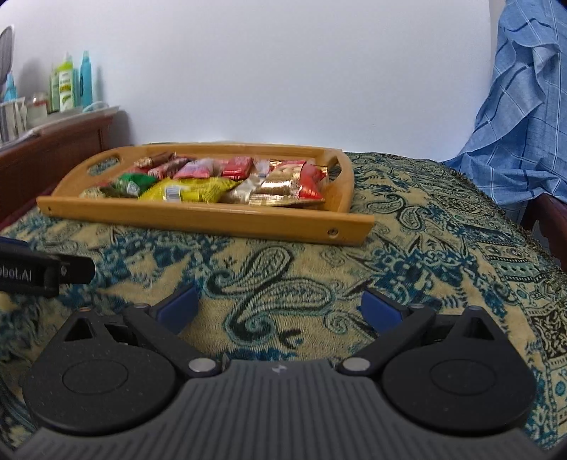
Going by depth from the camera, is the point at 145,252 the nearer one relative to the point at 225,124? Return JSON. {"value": true}
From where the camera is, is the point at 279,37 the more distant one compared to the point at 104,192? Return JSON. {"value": true}
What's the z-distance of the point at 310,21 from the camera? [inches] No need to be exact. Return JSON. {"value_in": 19}
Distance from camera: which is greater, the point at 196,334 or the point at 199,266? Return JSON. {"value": "point at 199,266"}
